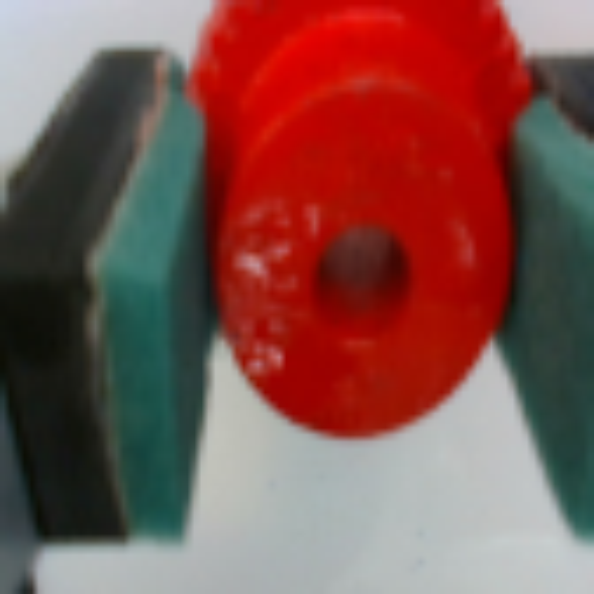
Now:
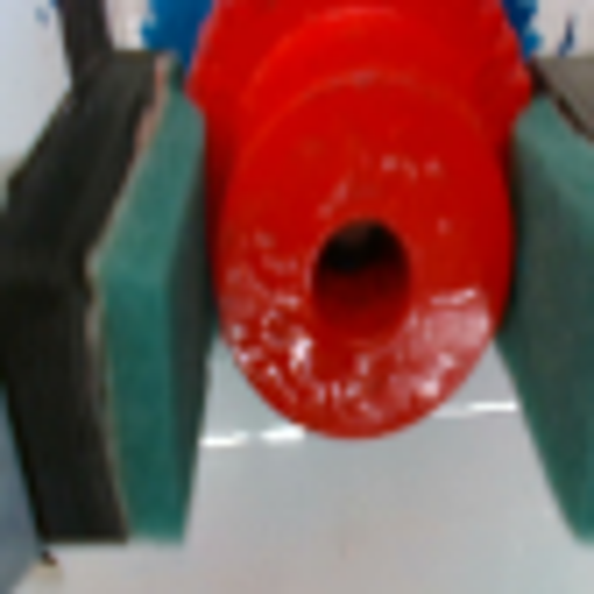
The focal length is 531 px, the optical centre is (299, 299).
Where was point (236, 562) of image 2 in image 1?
out of view
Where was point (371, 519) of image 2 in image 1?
out of view
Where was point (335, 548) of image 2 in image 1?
out of view
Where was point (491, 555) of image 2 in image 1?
out of view
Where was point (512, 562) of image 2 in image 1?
out of view
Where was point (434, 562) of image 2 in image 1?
out of view
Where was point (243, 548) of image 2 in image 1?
out of view
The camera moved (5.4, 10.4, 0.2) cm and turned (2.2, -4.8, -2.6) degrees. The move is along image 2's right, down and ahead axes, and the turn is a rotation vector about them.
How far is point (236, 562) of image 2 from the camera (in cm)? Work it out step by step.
Match in image 1: out of view, so can't triangulate
Depth: about 40.3 cm
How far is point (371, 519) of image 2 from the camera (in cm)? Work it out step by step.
Match in image 1: out of view, so can't triangulate
Depth: about 38.6 cm
